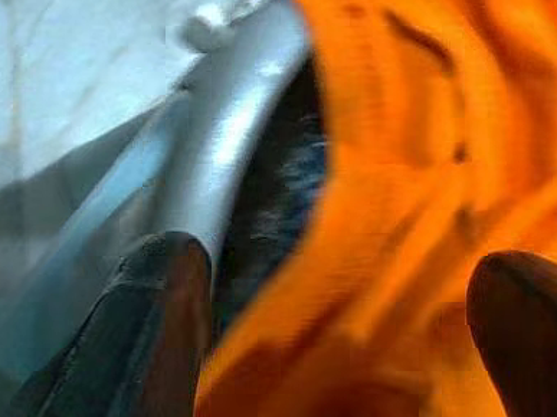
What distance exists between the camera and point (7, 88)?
2.219 feet

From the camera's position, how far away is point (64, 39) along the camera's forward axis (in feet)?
2.36

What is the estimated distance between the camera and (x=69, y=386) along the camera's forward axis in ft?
0.21

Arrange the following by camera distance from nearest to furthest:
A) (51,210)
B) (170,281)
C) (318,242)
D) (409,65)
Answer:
(170,281) → (318,242) → (409,65) → (51,210)

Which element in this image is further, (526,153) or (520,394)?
(526,153)

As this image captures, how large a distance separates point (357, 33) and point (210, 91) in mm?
43

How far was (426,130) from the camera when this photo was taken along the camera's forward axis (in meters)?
0.15

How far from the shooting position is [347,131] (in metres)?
0.15

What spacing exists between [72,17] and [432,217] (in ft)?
2.27

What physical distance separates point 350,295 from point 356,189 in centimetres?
2.9

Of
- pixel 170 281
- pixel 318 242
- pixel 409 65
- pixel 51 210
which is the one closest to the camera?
pixel 170 281

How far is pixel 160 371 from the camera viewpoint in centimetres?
7.0

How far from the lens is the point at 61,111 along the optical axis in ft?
2.31

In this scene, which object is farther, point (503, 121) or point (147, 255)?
point (503, 121)

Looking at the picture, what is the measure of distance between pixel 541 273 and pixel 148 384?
0.06m

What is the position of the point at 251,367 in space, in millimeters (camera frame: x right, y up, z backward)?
(-6, -32, -118)

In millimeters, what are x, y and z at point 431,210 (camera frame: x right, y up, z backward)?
(38, -1, -146)

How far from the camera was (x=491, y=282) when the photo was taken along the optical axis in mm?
97

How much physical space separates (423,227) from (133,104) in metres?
0.66

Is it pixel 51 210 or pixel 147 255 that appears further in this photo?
pixel 51 210

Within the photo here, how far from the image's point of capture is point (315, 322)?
0.12 metres

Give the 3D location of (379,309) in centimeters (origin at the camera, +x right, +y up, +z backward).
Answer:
(2.2, -2.2, -12.7)

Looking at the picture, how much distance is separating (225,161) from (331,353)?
0.159ft
